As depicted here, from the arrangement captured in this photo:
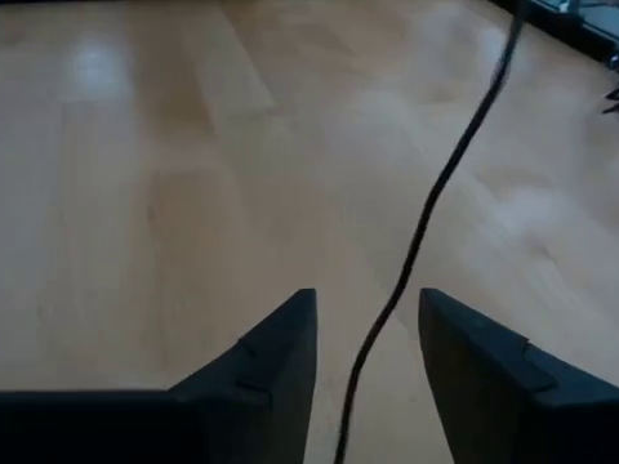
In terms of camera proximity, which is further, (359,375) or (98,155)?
(98,155)

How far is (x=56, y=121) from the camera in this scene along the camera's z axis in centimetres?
25.3

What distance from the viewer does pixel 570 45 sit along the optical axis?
380 millimetres

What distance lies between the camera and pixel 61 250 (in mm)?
184

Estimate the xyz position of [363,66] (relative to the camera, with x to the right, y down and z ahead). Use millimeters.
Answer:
(42, -130, 327)

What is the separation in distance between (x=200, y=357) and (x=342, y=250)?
0.248 feet

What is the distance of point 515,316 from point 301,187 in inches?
4.64

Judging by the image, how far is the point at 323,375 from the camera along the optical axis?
0.15 m

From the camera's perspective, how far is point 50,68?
29.9cm

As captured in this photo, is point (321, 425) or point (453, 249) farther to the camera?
point (453, 249)

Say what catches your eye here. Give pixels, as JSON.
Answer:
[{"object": "thin black cord", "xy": [428, 206]}]

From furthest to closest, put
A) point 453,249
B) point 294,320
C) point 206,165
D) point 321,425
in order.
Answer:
point 206,165 > point 453,249 > point 321,425 > point 294,320

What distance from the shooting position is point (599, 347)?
15.9cm

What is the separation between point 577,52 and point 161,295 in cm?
41.2

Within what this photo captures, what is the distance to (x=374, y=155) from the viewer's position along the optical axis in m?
0.24

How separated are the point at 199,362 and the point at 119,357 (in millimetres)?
28

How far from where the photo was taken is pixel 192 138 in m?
0.25

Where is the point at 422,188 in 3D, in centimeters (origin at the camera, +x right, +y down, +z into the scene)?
(6.1, -2.3, 22.4)
